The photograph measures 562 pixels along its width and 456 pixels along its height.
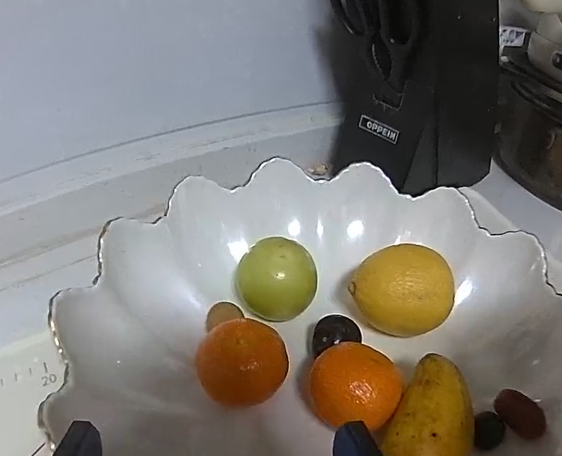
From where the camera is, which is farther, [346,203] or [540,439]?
[346,203]

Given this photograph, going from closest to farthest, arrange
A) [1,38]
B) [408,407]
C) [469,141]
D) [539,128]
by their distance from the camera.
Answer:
1. [408,407]
2. [1,38]
3. [469,141]
4. [539,128]

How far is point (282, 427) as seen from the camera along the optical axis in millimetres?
217

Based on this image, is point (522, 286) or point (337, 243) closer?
point (522, 286)

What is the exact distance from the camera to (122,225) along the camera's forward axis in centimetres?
24.3

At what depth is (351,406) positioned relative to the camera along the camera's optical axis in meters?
0.197

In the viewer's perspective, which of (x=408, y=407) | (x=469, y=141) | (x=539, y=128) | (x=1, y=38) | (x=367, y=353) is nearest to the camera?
(x=408, y=407)

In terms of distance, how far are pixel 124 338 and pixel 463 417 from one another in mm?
172

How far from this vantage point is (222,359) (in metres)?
0.211

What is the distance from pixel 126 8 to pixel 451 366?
310mm

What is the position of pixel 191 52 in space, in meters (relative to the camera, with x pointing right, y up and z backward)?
(-0.067, 0.143, -0.347)

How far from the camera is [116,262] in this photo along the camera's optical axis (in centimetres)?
23.4

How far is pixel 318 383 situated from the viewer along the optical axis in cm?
20.5

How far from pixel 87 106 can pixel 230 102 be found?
12.5cm

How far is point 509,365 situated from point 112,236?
24.2 cm

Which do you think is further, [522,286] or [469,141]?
[469,141]

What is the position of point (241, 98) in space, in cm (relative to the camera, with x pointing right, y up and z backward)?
(-3.2, 11.6, -39.8)

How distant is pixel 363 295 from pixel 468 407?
8.8 cm

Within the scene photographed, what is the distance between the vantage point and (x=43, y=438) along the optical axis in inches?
7.92

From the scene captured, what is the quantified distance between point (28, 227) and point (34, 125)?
0.080 metres

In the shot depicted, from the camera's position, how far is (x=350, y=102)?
1.351 ft

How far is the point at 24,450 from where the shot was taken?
0.633 ft

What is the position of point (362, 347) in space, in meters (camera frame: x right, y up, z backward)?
(0.040, -0.056, -0.214)
